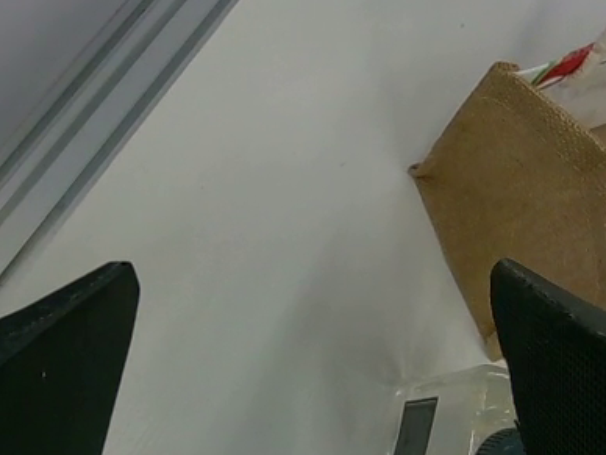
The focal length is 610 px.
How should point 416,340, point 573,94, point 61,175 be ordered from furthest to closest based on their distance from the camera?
point 61,175 → point 416,340 → point 573,94

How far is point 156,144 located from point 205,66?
0.070 metres

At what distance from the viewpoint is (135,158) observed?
42.0 centimetres

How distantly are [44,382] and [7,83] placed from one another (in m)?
0.400

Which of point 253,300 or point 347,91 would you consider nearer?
point 253,300

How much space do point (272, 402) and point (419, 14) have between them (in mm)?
305

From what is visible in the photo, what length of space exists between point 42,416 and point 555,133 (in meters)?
0.251

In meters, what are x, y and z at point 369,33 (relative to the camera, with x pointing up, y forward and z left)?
(0.148, 0.458, -0.051)

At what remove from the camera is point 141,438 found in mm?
369

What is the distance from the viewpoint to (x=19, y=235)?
1.352ft

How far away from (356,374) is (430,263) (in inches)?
3.44

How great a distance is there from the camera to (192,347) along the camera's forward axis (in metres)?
0.385

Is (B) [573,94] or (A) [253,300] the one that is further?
(A) [253,300]

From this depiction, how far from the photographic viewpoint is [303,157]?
42.5 centimetres

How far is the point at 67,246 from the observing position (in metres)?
0.400

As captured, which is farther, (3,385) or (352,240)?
(352,240)

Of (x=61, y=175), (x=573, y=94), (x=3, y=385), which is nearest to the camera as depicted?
(x=3, y=385)

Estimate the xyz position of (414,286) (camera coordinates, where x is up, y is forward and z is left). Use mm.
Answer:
(-39, 402, -73)

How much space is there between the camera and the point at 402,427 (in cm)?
35.6

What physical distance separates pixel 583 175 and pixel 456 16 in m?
0.235

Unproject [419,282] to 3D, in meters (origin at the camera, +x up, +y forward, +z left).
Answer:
(-0.036, 0.403, -0.076)

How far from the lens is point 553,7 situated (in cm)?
47.2

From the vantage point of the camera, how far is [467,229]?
1.245ft
